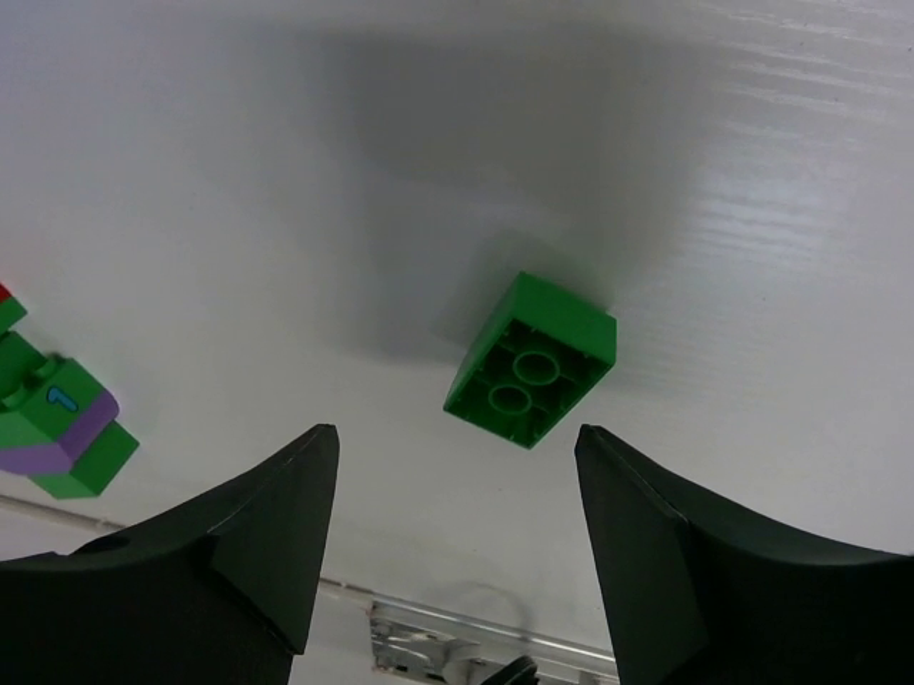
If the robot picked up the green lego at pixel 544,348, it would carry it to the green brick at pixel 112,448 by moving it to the left in the frame.
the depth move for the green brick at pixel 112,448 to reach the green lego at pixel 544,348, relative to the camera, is closer
